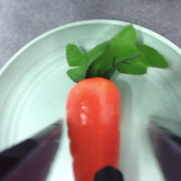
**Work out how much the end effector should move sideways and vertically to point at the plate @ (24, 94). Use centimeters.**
Left 8.2 centimeters, then up 0.6 centimeters.

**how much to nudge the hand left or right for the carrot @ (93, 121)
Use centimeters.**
Left 0.8 centimeters.

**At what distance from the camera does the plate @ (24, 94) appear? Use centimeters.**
~17.1 centimeters.

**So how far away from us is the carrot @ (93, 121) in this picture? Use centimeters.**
~11.4 centimeters.

